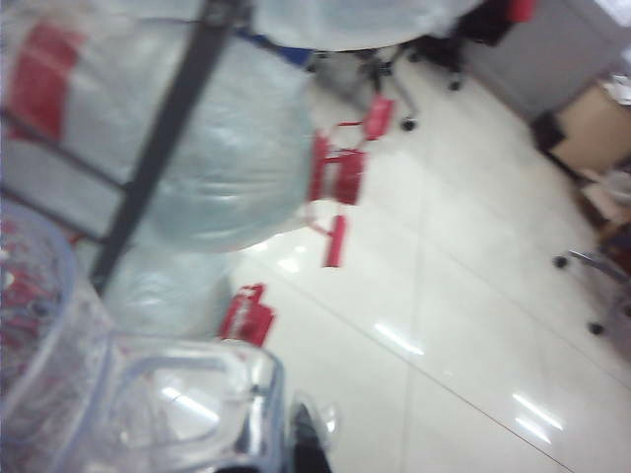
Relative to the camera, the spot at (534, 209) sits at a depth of 250.1 centimeters.
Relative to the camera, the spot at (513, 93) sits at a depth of 325.0 centimeters.
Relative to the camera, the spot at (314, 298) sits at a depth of 118.8 centimeters.
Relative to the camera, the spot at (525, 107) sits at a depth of 330.3 centimeters.
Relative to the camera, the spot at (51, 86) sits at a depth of 41.4 centimeters.
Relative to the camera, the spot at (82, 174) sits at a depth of 42.7 centimeters.
